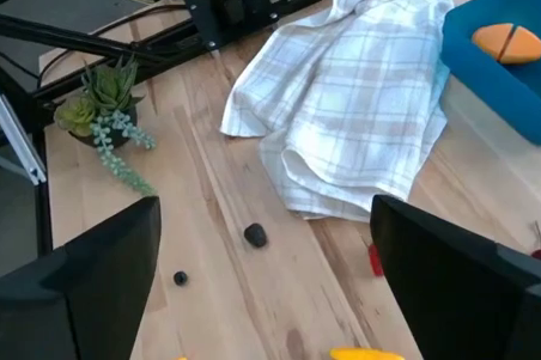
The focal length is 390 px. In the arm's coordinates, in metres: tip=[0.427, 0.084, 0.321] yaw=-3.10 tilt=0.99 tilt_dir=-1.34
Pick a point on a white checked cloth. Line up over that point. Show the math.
White checked cloth: at (339, 86)
Spot straight below the gripper: (341, 352)
Offset right in the image ≈ 0.047 m
Offset up in the image ≈ 0.302 m
Image right, in the arm's axes = (cos(yaw), sin(yaw)) = (cos(-3.10), sin(-3.10)) = (-0.999, -0.042)
Image up, in the arm's axes = (-sin(yaw), cos(yaw)) = (0.042, -0.999)
Move = offset right * image right + offset up * image up = 0.047 * (-0.999, -0.042) + 0.302 * (0.042, -0.999) = (-0.034, -0.304) m
Goal = tip + move = (0.427, 0.084) + (-0.034, -0.304) = (0.393, -0.220) m
Distance to move = sqrt((-0.034)^2 + (-0.304)^2) = 0.306 m
Already lined up (within 0.02 m)? 0.306 >= 0.02, so no
